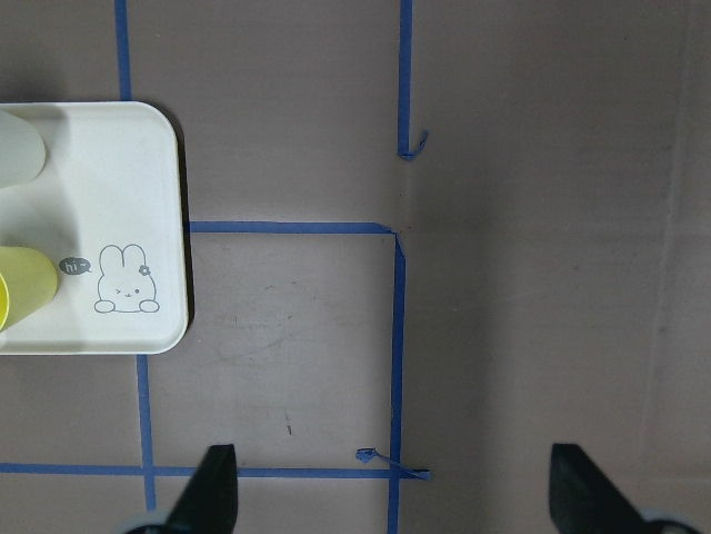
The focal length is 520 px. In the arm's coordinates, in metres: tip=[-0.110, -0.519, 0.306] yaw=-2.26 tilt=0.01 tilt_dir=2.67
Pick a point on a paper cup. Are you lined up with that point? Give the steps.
Paper cup: at (28, 275)
Going straight down, the gripper lands at: (373, 290)
Gap right in the picture ≈ -0.282 m
Gap up in the picture ≈ 0.027 m
Picture right, in the arm's axes = (cos(yaw), sin(yaw)) = (cos(-2.26), sin(-2.26)) = (-0.636, -0.772)
Picture up, in the arm's axes = (-sin(yaw), cos(yaw)) = (0.772, -0.636)
Move = gap right * picture right + gap up * picture up = -0.282 * (-0.636, -0.772) + 0.027 * (0.772, -0.636) = (0.200, 0.201) m
New position = tip + move = (-0.110, -0.519) + (0.200, 0.201) = (0.090, -0.318) m
Distance to move = sqrt(0.200^2 + 0.201^2) = 0.284 m
Lined up (within 0.02 m)? 0.284 >= 0.02, so no
